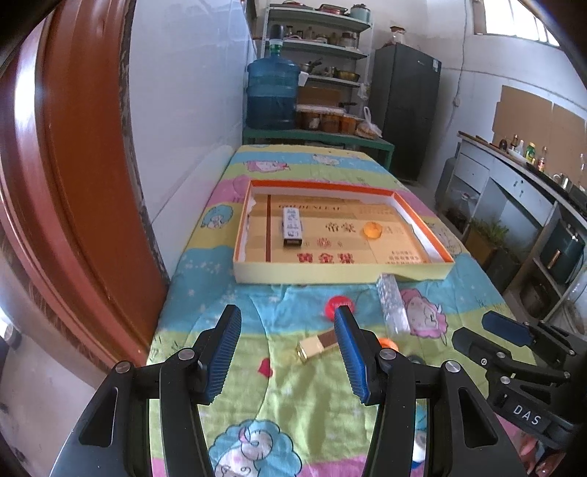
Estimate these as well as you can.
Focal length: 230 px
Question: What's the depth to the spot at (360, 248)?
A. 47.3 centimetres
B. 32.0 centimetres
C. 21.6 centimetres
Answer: B

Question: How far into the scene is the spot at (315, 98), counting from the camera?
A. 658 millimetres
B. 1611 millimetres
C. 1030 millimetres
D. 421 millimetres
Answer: C

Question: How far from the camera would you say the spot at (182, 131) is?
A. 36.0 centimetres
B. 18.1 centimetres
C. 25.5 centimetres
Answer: C

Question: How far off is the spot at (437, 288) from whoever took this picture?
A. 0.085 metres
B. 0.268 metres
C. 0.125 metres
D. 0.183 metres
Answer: B

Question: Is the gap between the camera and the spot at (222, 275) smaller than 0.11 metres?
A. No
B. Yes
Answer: A

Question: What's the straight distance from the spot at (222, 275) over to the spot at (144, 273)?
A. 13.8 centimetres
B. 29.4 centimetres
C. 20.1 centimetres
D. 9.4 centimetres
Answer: D

